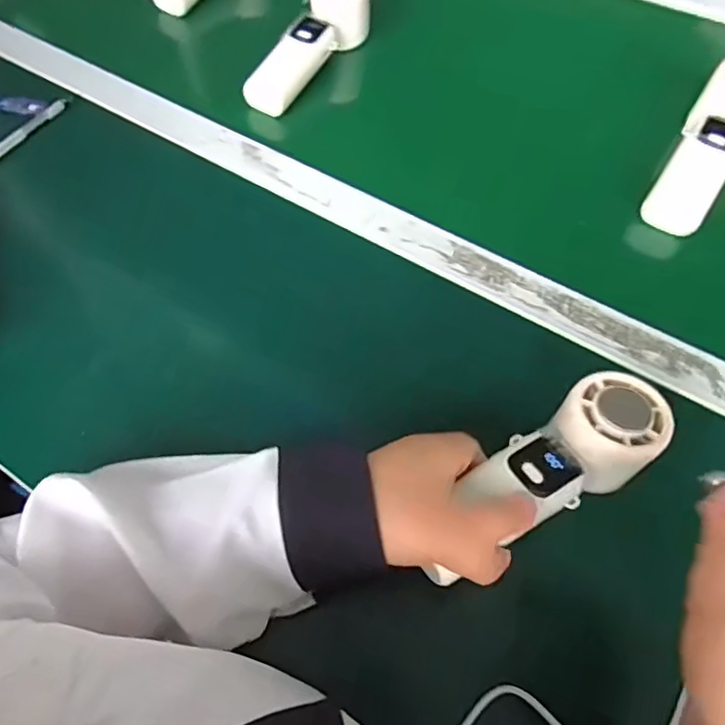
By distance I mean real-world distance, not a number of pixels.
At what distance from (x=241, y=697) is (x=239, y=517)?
0.08m

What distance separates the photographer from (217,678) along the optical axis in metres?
0.22

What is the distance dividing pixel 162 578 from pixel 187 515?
0.03 metres

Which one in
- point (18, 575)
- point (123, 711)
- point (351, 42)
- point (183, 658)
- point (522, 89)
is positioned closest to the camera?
point (123, 711)

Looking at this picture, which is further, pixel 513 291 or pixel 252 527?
pixel 513 291

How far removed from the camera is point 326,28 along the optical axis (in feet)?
1.75

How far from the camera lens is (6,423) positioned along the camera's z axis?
378 mm

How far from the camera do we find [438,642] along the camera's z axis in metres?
0.41

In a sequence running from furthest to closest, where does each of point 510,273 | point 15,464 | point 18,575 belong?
1. point 510,273
2. point 15,464
3. point 18,575

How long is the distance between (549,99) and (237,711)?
2.715 ft

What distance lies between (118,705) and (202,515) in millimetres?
92

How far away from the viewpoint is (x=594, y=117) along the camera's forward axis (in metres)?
0.80

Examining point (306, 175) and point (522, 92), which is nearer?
point (306, 175)

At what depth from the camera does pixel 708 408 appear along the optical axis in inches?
15.30

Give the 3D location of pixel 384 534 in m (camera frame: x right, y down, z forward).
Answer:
(0.010, 0.083, 0.262)

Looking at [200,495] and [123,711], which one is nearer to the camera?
[123,711]

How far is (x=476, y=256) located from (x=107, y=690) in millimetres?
371

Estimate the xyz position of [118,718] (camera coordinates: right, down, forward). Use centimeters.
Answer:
(-8.9, 13.0, 18.7)

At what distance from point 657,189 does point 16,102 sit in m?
0.58

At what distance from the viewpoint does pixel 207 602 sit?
25.2 cm

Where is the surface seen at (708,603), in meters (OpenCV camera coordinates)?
(0.127, 0.090, 0.212)

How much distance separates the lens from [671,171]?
47.3 centimetres

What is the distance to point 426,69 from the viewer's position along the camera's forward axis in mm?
799
